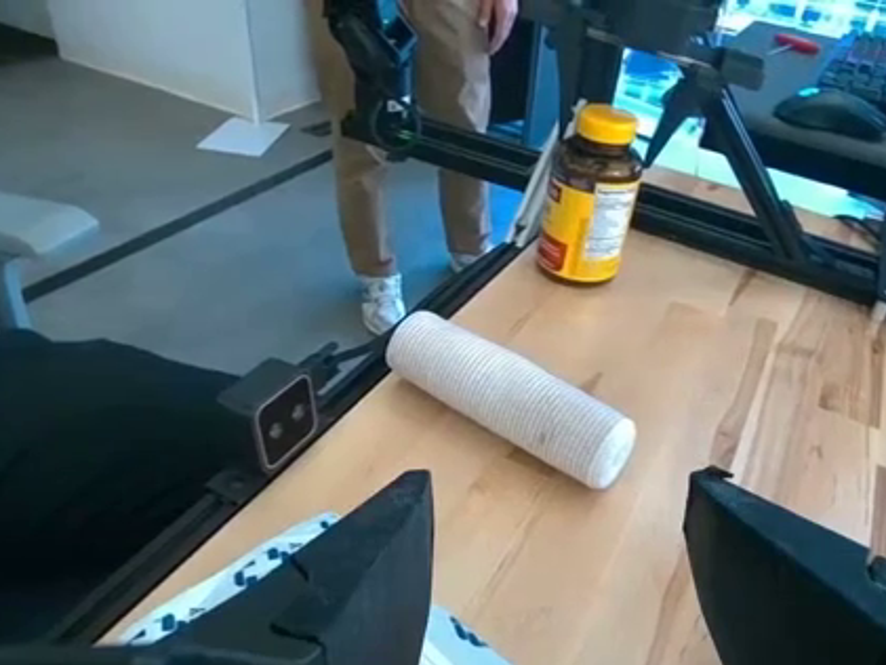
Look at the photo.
<question>Is the white roll less than 20 inches from the gripper's fingertips? Return JSON.</question>
<answer>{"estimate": true}</answer>
